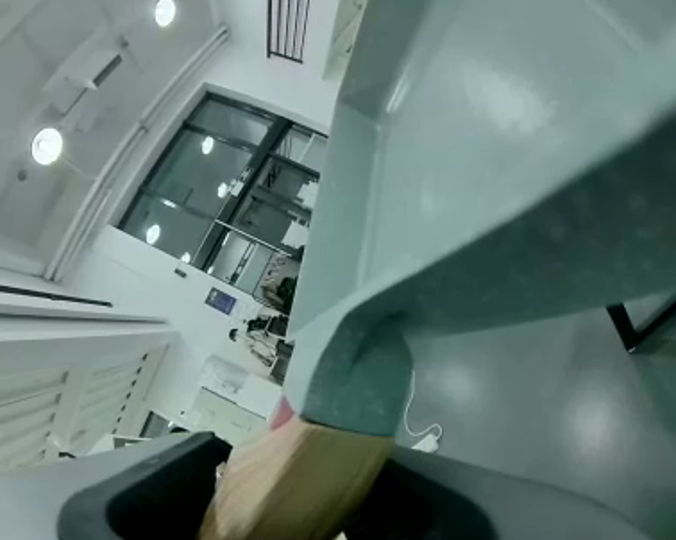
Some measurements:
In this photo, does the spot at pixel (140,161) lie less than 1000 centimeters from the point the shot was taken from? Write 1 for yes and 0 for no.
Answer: 1
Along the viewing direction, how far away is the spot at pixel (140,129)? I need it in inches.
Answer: 162.9 inches
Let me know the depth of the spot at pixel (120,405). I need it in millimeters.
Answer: 3158 millimeters
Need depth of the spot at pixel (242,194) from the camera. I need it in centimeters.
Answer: 508.4 centimeters
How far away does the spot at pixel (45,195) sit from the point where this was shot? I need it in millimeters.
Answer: 2918 millimeters
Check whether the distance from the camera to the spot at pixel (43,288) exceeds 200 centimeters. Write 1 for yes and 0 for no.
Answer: 1
